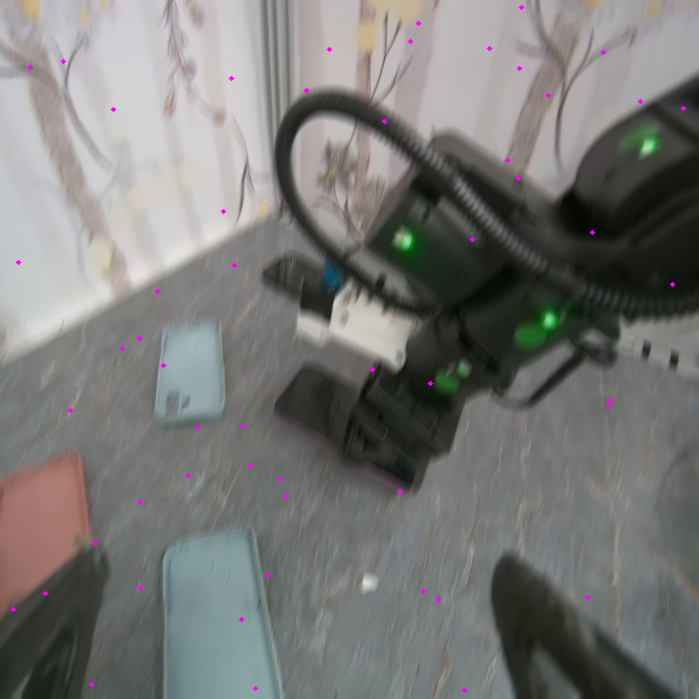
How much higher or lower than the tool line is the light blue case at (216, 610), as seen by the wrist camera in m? 0.211 m down.
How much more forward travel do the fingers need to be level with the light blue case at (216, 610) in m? 0.118 m.
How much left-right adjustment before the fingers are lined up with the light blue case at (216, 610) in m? 0.058 m left.
